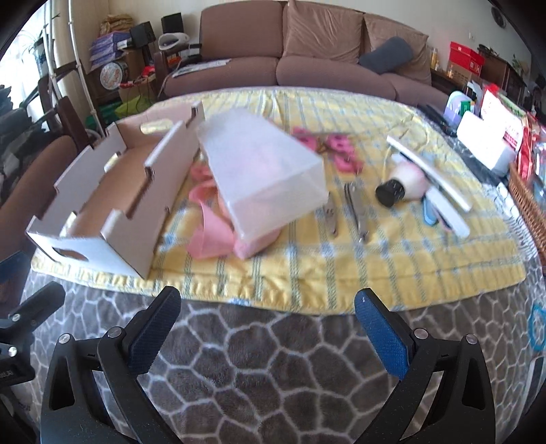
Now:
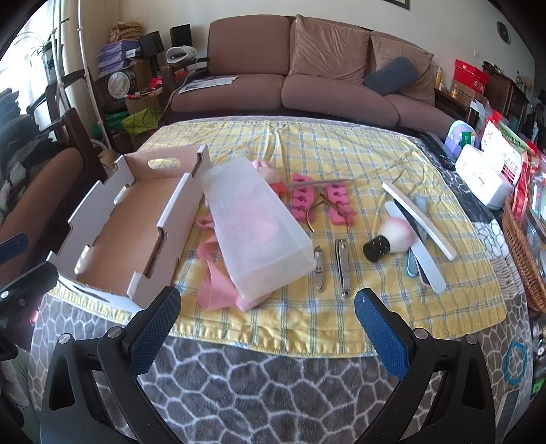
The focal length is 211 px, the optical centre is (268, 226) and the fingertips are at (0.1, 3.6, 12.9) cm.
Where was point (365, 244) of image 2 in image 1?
[378, 187]
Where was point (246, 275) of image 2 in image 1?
[246, 197]
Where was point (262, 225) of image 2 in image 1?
[262, 151]
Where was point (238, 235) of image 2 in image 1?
[236, 163]
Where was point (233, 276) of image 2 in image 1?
[230, 201]
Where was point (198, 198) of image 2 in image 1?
[192, 151]
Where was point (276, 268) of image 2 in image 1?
[282, 194]
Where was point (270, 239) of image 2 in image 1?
[272, 160]
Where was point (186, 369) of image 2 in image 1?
[172, 338]
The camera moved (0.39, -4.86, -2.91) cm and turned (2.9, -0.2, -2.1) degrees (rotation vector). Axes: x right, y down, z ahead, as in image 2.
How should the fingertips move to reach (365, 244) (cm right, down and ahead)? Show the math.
Same point in image 1: (378, 187)
Lens distortion: too large to triangulate
Depth ≈ 23.0 cm
Right of the camera ≈ 11.6 cm
Down from the camera ≈ 2.1 cm
From the fingertips = (right, down, depth) - fingertips = (11.6, 2.1, 23.0) - (0.1, 3.6, 12.9) = (11.5, -1.5, 10.1) cm
Between the fingers? no
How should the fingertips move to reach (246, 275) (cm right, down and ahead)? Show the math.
Same point in image 1: (246, 197)
Lens distortion: small
With the camera's turn undone = (246, 197) rotated by (-2.9, 0.2, 2.1) degrees = (248, 207)
Disparity in y = 207 - 275 = -68 px
Pixels from centre = 207 - 226 = -19 px
Depth = (focal length × move down - pixels from centre × move ahead) / disparity = (211 × (-4.86) - (-19) × (-2.91)) / (-68) = (-1025.46 - 55.29) / (-68) = -1080.75 / (-68) = 15.9 cm
Right of the camera = (x - centre x) × depth / focal length = (246 - 268) × 15.9 / 211 = -1.7 cm
Down from the camera = (y - centre y) × depth / focal length = (275 - 226) × 15.9 / 211 = 3.7 cm
From the fingertips = (right, down, depth) - fingertips = (-1.7, 3.7, 15.9) - (0.1, 3.6, 12.9) = (-1.8, 0.1, 3.0) cm
Between the fingers? no
